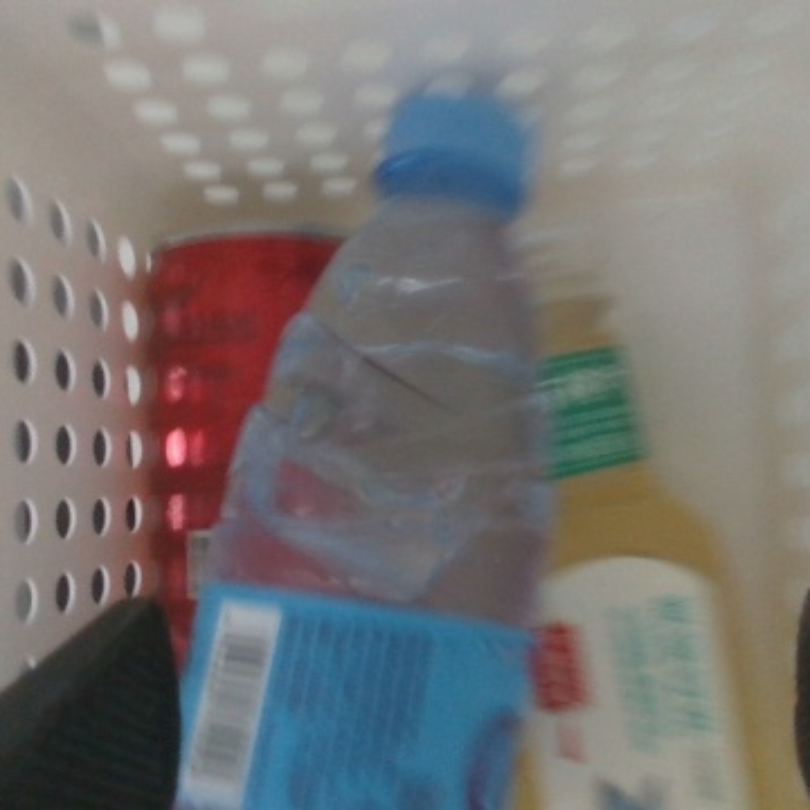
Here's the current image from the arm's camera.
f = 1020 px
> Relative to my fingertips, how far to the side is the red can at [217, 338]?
Roughly 6.5 centimetres to the left.
